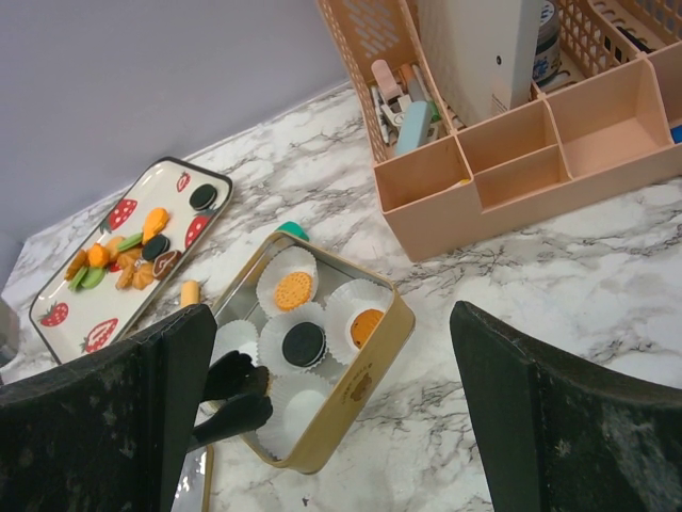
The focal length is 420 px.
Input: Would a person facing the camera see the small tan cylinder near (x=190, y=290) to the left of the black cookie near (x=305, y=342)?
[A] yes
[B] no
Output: [B]
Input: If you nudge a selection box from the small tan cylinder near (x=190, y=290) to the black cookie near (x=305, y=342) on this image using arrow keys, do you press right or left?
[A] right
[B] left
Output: [A]
